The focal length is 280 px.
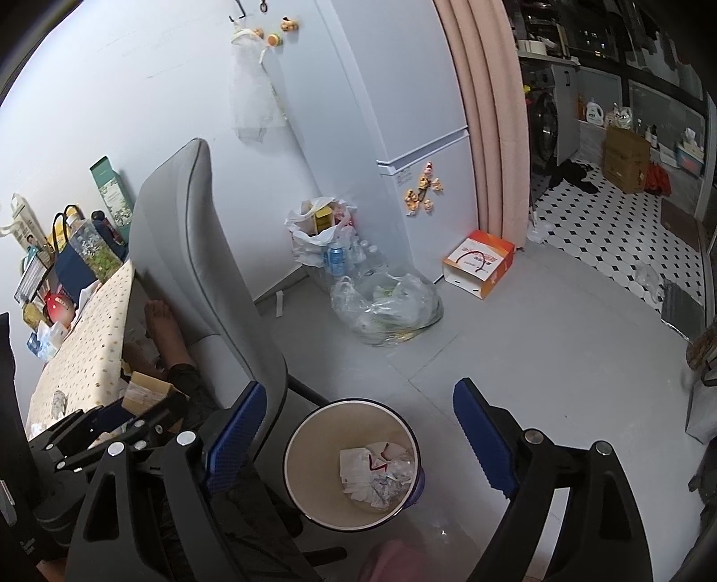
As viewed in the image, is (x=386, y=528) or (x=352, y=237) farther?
(x=352, y=237)

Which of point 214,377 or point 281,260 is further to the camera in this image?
point 281,260

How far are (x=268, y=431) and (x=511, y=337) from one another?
84.4 cm

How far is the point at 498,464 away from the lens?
0.068 m

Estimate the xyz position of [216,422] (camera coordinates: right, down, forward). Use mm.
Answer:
(-49, 40, 81)

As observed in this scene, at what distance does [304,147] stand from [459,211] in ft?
2.260

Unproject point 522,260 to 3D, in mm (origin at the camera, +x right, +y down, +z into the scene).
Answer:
(753, -215, 1092)

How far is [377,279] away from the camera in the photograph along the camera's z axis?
102.1cm

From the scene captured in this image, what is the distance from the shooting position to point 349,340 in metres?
1.097

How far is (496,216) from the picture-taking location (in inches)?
40.92

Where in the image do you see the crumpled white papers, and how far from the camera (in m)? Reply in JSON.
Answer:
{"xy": [374, 470], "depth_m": 0.567}

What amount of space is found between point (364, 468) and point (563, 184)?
2059mm

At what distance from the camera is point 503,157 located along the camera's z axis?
2.650ft

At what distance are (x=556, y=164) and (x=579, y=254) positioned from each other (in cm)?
92.0

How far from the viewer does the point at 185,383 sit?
1.608 ft

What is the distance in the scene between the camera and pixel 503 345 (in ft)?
2.875

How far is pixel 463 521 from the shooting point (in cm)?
55.2

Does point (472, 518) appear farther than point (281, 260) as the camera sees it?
No
